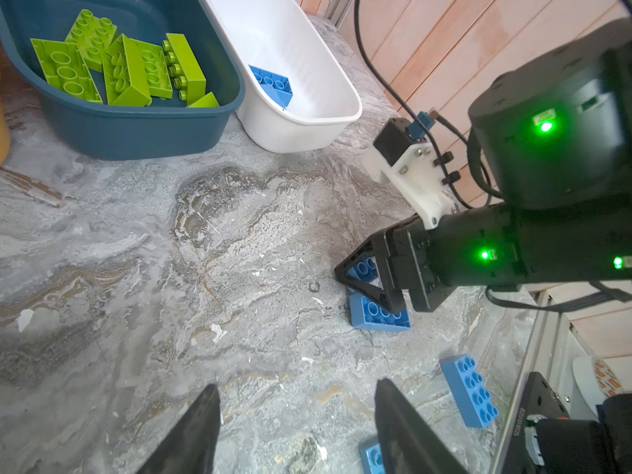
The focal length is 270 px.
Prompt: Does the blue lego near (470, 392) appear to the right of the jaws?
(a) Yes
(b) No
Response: a

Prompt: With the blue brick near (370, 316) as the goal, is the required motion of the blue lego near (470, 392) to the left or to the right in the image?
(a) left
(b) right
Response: a

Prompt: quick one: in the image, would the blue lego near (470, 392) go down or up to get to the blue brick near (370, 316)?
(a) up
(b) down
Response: a

